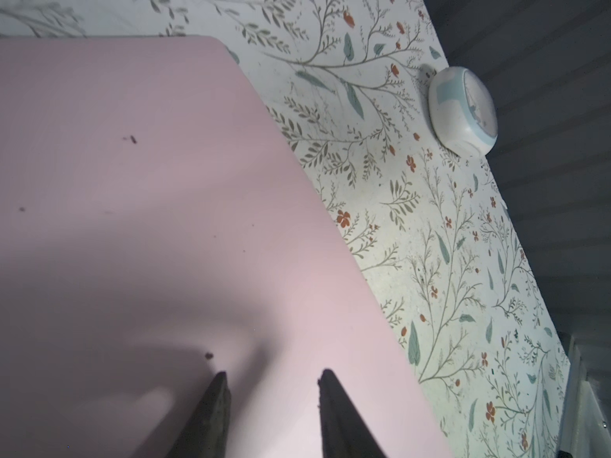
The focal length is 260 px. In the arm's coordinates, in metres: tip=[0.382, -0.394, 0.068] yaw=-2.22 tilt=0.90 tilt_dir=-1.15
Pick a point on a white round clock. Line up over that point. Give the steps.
White round clock: pixel (462, 110)
Where the gripper would land: (252, 380)
Error right in the picture ≈ 0.249 m
Error up in the picture ≈ 0.226 m
Picture right, in the arm's axes = (cos(yaw), sin(yaw)) = (cos(-2.22), sin(-2.22)) = (-0.605, -0.797)
Picture up, in the arm's axes = (-sin(yaw), cos(yaw)) = (0.797, -0.605)
Move = error right × picture right + error up × picture up = 0.249 × (-0.605, -0.797) + 0.226 × (0.797, -0.605) = (0.029, -0.335) m
Target = tip + move = (0.382, -0.394) + (0.029, -0.335) = (0.411, -0.729) m
Length of the move = √(0.029² + (-0.335)²) = 0.336 m
Already lined up (within 0.02 m)? 0.336 ≥ 0.02, so no
